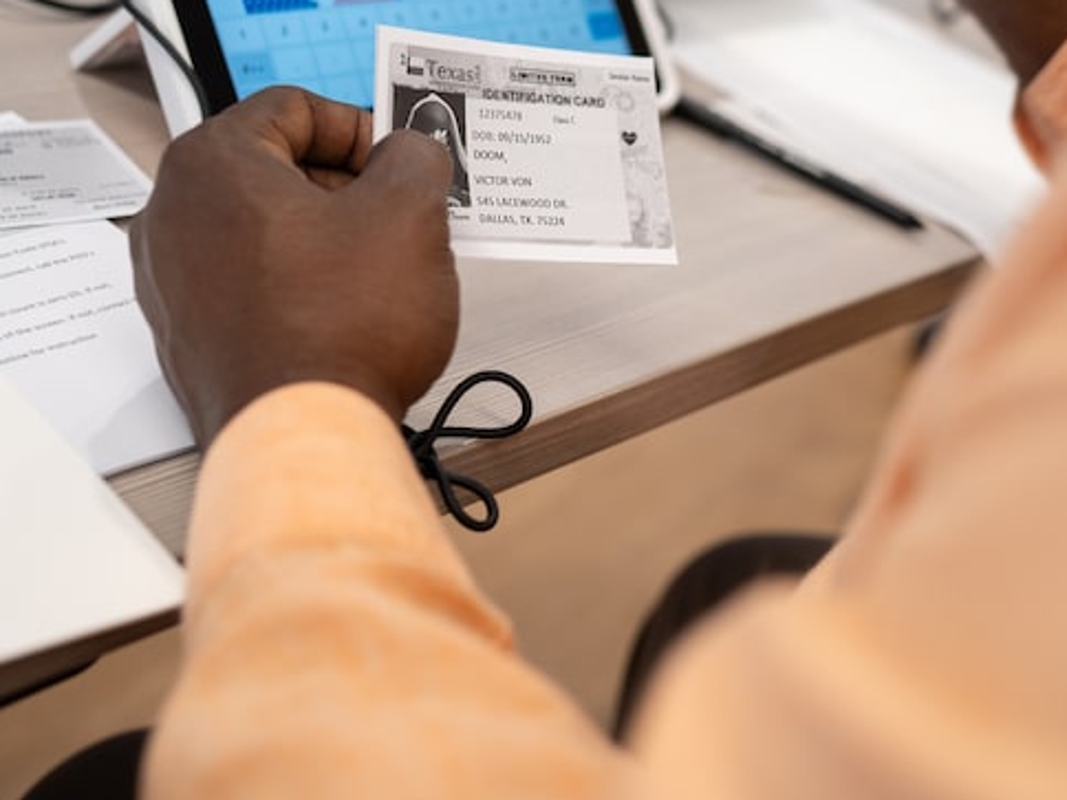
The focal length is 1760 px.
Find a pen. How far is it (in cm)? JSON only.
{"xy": [796, 164], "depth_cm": 74.9}
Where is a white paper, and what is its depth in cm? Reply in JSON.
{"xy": [865, 98], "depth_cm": 84.7}
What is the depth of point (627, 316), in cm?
63.2
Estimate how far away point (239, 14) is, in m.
0.644
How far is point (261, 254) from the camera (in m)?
0.494
